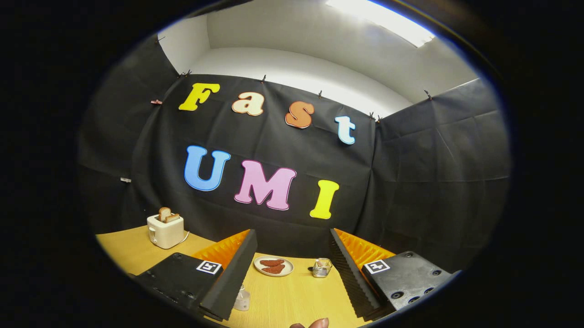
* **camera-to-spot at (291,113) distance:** 101.7 centimeters
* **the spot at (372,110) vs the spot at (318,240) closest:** the spot at (318,240)
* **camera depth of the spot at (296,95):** 105.2 centimeters
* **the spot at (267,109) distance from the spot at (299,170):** 54.8 centimeters
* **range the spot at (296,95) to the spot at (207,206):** 111.9 centimeters
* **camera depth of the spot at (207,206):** 79.2 centimeters
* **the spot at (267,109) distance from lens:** 97.6 centimeters
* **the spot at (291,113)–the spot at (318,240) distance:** 104.3 centimeters
